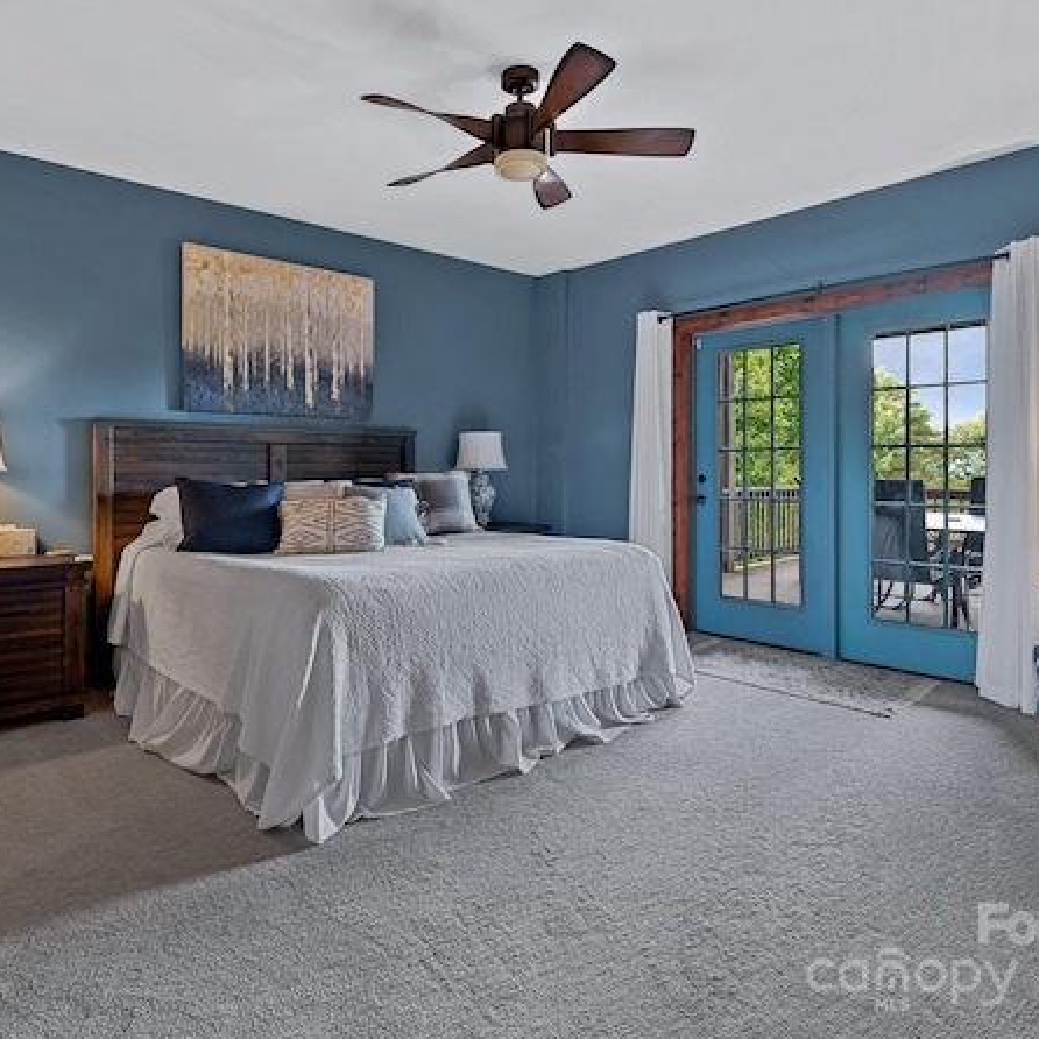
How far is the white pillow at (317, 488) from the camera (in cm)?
396.4
